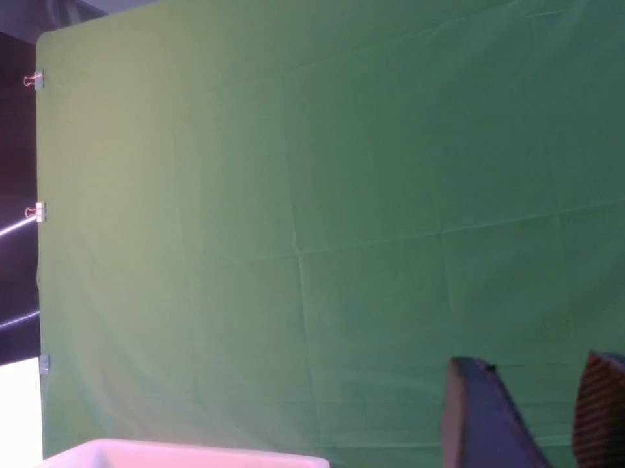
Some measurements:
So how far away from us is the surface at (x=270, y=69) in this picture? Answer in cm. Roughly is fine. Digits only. 82
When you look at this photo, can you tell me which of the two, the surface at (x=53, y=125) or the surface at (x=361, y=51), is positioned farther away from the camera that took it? surface at (x=53, y=125)
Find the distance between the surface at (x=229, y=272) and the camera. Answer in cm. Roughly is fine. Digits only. 83
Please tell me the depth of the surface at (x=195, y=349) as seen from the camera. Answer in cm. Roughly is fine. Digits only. 85
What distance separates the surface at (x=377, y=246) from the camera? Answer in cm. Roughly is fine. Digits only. 74
